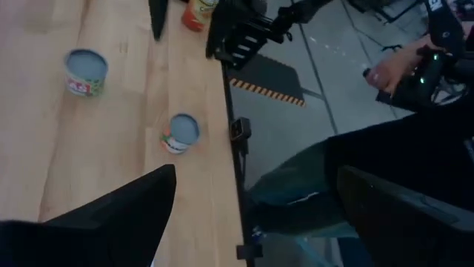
1. side-to-side offset of the can at (86, 64) from fingertips
A) left by 27.4 cm
B) right by 27.4 cm
A)
2. How far forward along the approach axis does the can at (86, 64) sit relative to the gripper's fingertips?
A) 32.9 cm
B) 160.8 cm
C) 55.9 cm
D) 94.8 cm
A)
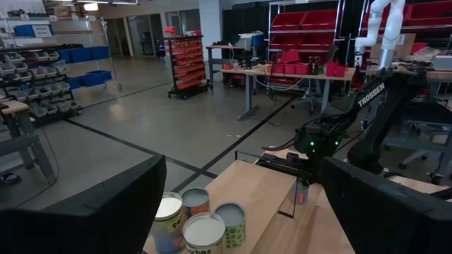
3. side-to-side offset of the silver-topped can at (170, 219) from fingertips
A) left by 10.9 cm
B) right by 10.9 cm
A)
4. How far forward along the approach axis does the silver-topped can at (170, 219) sit relative to the gripper's fingertips?
A) 22.1 cm
B) 9.9 cm
C) 14.8 cm
A)
